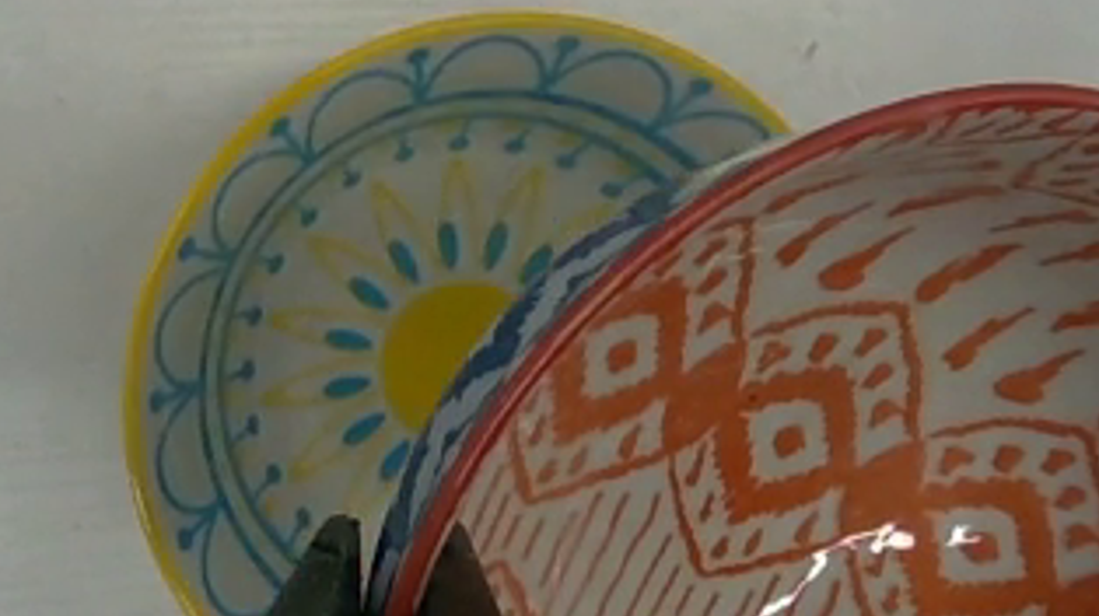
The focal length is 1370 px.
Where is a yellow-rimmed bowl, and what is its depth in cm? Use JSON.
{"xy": [348, 292], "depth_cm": 24.6}
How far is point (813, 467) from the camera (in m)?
0.17
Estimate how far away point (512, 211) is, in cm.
24.6
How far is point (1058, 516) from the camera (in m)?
0.17
